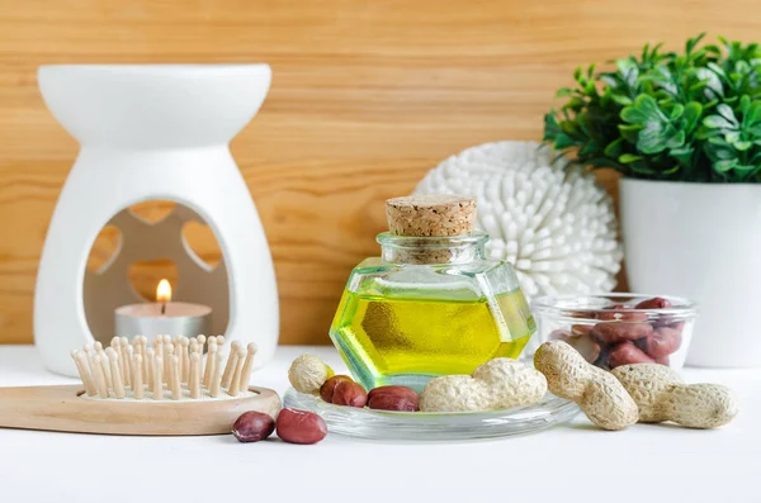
Question: Does the glass bottle measure less than 2in from side to side? Reply YES or NO.
Answer: NO.

Question: Next, the distance between the glass saucer near column 435, row 421 and the white decorative ball ornament near column 537, row 216. A rough figure will do.
Answer: 6in.

Question: I need the length of the glass saucer. A rough figure will do.
Answer: 4in.

Question: Tell me how far into the scene the white decorative ball ornament sits, measured from the camera. A rough figure will do.
Answer: 29in.

Question: Tell which of the lit tea light candle and the white decorative ball ornament is physically bigger.
Answer: The white decorative ball ornament.

